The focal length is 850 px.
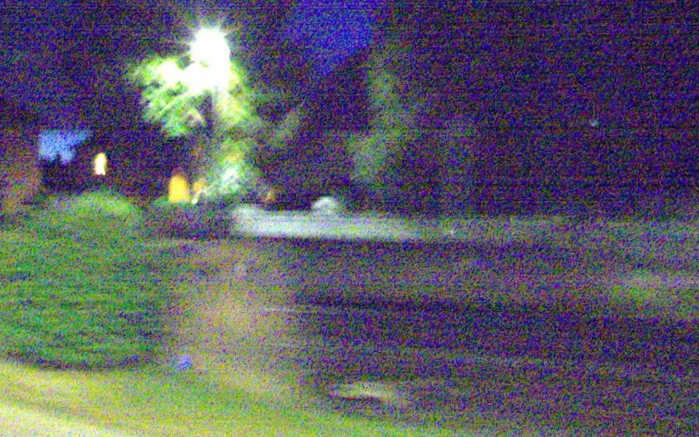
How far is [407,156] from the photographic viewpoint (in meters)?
22.5

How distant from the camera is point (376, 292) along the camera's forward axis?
15.6 metres

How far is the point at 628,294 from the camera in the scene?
13.9 metres

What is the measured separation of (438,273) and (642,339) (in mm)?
4753

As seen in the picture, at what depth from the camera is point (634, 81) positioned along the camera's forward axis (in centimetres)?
2015

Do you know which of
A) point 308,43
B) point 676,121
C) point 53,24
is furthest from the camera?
point 308,43

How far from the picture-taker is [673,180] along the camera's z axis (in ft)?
73.4

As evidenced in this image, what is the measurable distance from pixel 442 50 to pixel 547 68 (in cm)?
244

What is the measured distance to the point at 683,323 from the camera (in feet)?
40.5

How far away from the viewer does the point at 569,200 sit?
21653mm

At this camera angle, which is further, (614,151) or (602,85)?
(614,151)

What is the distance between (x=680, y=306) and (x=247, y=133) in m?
16.9

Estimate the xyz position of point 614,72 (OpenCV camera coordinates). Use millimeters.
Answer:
(5686, -3144, 19969)

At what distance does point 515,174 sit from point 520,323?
856cm

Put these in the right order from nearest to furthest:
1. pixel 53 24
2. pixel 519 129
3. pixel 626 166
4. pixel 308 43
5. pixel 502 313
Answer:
pixel 502 313, pixel 519 129, pixel 626 166, pixel 53 24, pixel 308 43

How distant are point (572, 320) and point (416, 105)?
9978 millimetres

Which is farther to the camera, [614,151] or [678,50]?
[614,151]

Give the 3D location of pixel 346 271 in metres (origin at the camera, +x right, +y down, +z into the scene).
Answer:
(-0.09, 0.94, 15.92)

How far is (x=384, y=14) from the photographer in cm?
2232

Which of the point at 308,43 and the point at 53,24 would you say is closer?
the point at 53,24

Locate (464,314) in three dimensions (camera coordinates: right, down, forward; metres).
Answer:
(1.73, 1.44, 13.96)

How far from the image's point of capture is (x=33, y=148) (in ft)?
152

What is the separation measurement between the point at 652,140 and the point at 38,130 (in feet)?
115
